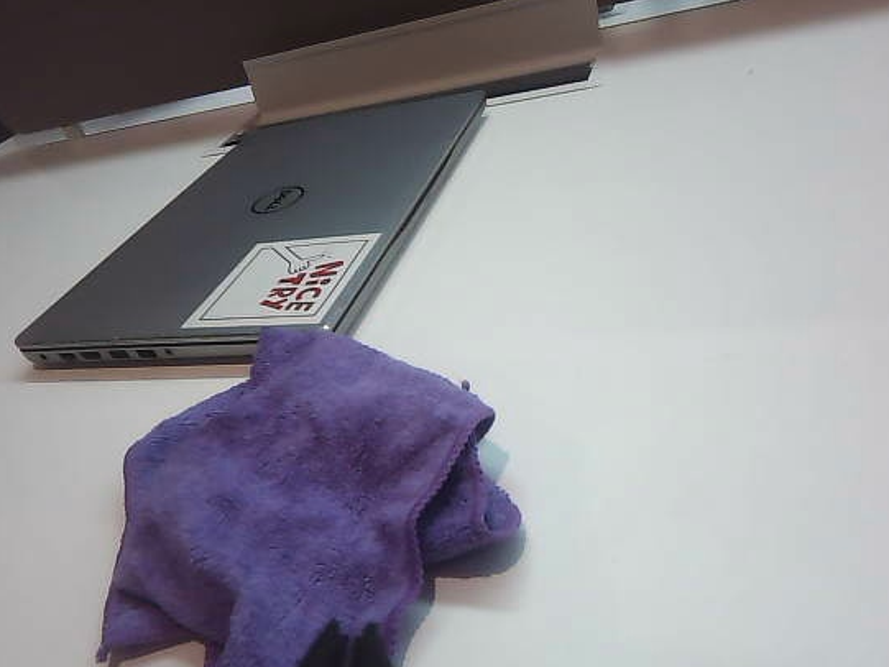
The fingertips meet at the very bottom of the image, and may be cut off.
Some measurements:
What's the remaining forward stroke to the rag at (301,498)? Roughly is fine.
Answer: 15 cm ahead.
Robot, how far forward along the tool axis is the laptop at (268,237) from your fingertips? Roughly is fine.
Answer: Close to 40 cm.
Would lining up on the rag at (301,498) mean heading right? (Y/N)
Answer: N
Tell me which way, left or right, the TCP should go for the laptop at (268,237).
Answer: Looks like left.
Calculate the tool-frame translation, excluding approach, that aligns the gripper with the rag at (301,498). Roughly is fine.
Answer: It's 4 cm left and 11 cm down.
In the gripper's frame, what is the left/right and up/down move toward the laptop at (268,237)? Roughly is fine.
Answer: It's 10 cm left and 10 cm down.
